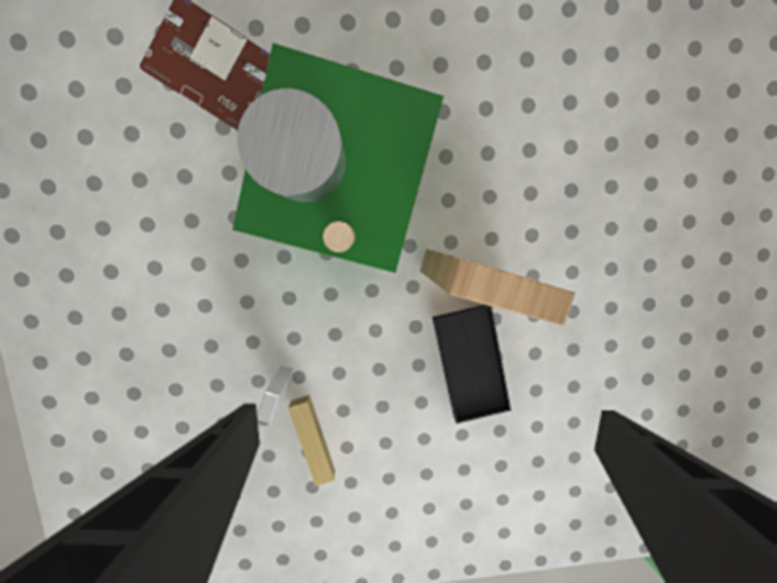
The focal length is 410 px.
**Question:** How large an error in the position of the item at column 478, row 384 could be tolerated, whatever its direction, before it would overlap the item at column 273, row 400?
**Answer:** 0.109 m

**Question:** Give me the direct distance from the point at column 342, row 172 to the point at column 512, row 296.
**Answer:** 0.105 m

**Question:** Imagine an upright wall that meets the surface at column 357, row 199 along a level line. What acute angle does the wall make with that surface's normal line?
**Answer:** 0°

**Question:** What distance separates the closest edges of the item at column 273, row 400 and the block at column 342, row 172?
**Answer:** 0.093 m

